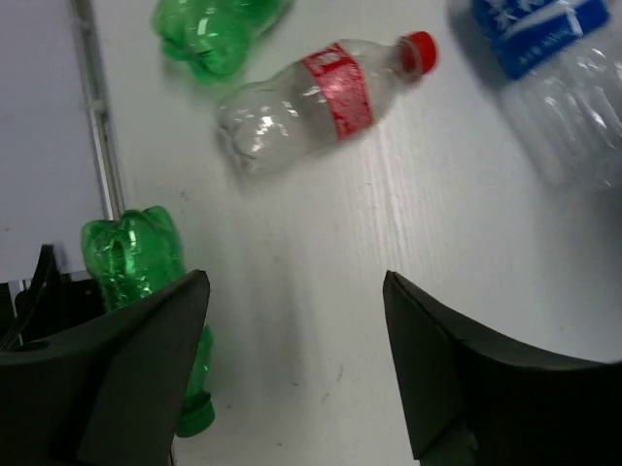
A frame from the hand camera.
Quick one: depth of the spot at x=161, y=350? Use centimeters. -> 10.7 centimeters.
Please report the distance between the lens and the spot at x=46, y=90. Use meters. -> 0.282 meters.
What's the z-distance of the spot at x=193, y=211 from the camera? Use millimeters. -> 291 millimeters.
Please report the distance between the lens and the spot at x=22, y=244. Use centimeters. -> 28.6 centimeters.
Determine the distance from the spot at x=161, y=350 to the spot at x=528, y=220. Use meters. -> 0.290 meters.
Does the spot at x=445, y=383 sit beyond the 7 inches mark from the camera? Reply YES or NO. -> NO.
